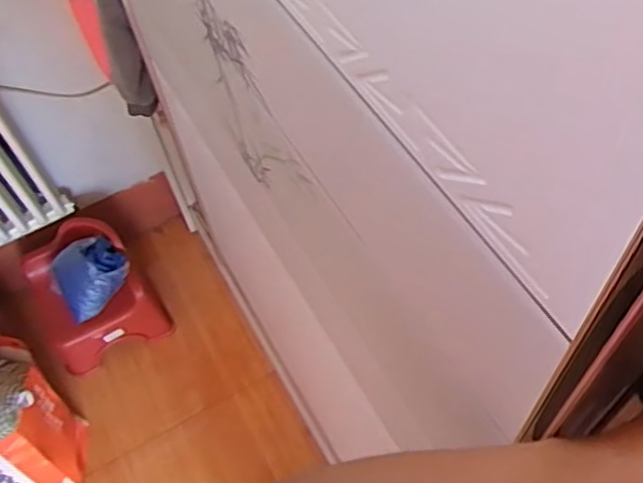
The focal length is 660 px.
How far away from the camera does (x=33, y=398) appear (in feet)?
4.519

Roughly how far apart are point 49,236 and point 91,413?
1.480 feet

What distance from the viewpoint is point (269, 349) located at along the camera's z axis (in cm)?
168.6

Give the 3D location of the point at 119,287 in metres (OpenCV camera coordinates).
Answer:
(-0.494, 0.112, 1.624)

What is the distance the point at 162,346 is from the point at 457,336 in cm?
113.8

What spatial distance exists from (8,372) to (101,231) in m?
0.381

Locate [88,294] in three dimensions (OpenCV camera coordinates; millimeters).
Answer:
(-553, 126, 1577)

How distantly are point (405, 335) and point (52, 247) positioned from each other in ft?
3.942

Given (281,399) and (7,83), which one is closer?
(7,83)

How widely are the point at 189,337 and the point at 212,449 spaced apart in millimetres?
292

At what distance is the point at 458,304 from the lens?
70.9 cm

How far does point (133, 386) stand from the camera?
65.43 inches

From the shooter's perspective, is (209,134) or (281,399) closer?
(209,134)

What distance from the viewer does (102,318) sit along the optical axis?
160.1 cm

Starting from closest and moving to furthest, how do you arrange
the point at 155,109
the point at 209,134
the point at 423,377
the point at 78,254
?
the point at 423,377 → the point at 209,134 → the point at 155,109 → the point at 78,254

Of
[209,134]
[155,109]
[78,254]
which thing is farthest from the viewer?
[78,254]

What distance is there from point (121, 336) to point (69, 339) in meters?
0.122

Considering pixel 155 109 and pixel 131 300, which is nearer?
pixel 155 109

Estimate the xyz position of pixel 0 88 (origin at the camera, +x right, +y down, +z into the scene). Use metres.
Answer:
(-0.662, -0.315, 1.371)

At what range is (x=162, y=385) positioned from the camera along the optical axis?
1652 mm

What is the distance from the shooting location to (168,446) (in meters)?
1.618

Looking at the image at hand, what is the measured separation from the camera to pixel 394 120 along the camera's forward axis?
0.365m

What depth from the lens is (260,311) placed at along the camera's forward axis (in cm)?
167.3
